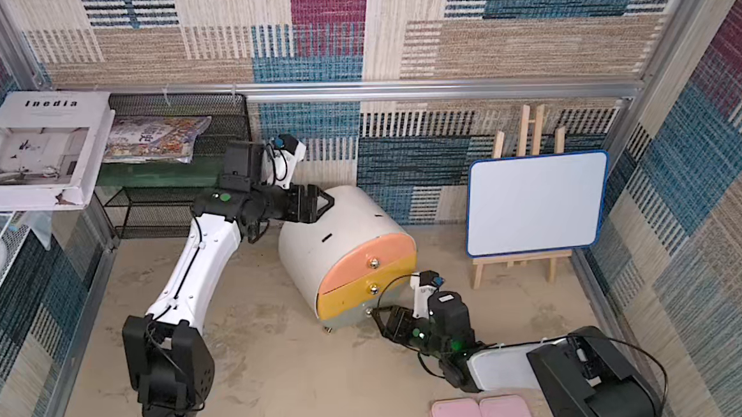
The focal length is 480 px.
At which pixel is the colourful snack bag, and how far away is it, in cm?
(132, 138), 85.7 cm
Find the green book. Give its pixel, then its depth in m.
(140, 175), 0.952 m
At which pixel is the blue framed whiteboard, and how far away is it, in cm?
(549, 200), 102.4 cm
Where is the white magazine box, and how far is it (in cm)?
(49, 145), 77.3 cm
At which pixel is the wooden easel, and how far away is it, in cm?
(538, 111), 96.7 cm
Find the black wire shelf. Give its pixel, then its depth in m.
(136, 212), 1.205 m
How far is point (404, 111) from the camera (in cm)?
102.3
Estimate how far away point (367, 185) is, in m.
1.178
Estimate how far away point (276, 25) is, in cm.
87.1
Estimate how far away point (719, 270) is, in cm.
80.9
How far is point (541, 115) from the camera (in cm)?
97.1
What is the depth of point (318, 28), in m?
0.877
